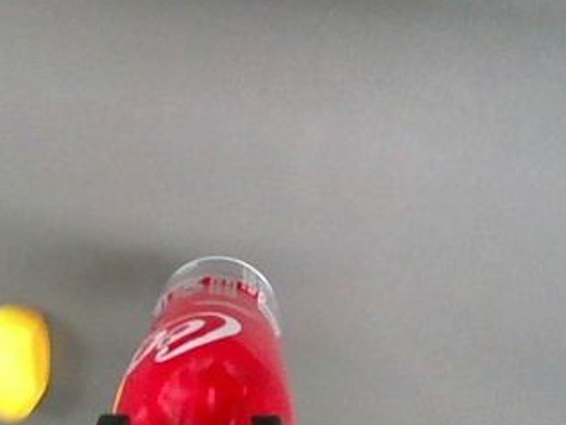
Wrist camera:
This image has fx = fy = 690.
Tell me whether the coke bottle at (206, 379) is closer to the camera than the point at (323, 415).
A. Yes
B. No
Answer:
A
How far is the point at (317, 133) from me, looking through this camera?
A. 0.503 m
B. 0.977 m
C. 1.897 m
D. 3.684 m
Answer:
A
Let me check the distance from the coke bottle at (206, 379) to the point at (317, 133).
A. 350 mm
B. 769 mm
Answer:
A
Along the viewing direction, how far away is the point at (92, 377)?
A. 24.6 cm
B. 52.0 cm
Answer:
B
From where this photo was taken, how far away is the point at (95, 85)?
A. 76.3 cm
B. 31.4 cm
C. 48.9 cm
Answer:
C
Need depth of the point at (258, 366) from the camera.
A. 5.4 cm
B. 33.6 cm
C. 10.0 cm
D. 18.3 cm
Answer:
D
